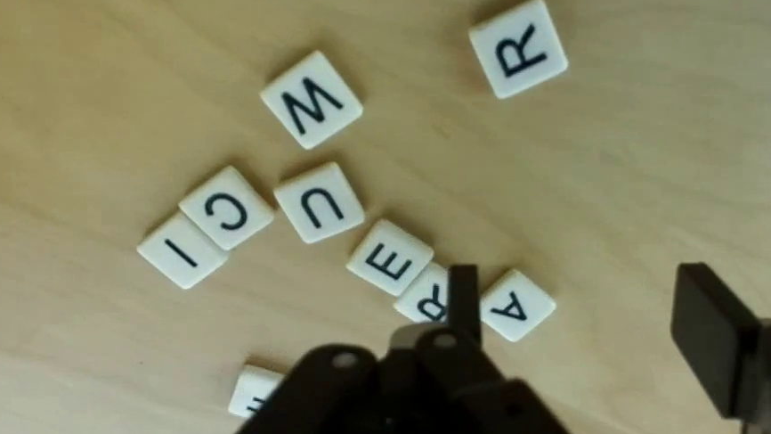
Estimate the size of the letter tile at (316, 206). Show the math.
Physical size ≈ 1.9 cm
Opposite edges: (289, 220), (352, 189)
Size in pixels = sqrt((352 - 289)^2 + (220 - 189)^2) = 70 px
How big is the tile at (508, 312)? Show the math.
Physical size ≈ 1.9 cm
Opposite edges: (492, 329), (536, 285)
Size in pixels = sqrt((536 - 492)^2 + (329 - 285)^2) = 62 px
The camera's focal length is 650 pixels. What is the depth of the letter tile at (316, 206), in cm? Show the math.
Distance from the camera = focal length * physical size / size in pixels = 650 * 1.9 / 70 = 17.6 cm
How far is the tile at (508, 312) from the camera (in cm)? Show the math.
Distance from the camera = focal length * physical size / size in pixels = 650 * 1.9 / 62 = 19.9 cm
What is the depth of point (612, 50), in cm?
16.1
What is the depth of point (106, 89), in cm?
16.3
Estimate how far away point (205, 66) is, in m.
0.160
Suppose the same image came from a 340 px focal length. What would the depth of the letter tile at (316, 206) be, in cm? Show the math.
Distance from the camera = focal length * physical size / size in pixels = 340 * 1.9 / 70 = 9.2 cm
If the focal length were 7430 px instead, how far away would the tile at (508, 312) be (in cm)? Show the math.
Distance from the camera = focal length * physical size / size in pixels = 7430 * 1.9 / 62 = 227.7 cm
